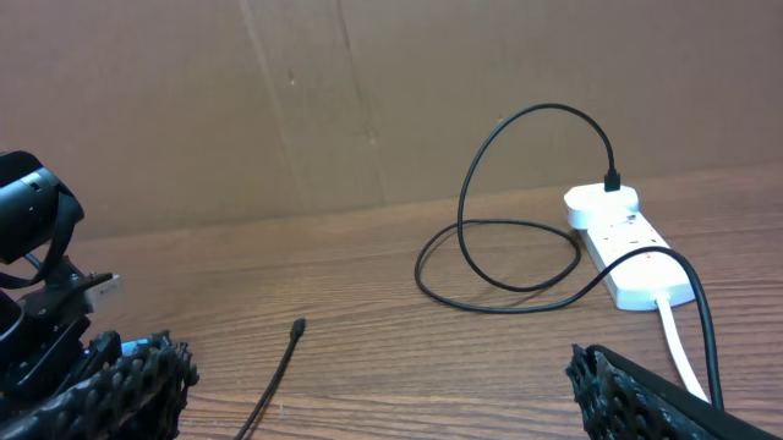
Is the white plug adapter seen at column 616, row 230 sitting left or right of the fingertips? right
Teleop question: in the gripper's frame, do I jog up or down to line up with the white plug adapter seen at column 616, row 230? down
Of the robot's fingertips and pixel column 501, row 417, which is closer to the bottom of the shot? pixel column 501, row 417
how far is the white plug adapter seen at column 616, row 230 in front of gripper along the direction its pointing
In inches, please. about 11.3 inches
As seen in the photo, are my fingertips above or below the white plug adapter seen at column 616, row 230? below
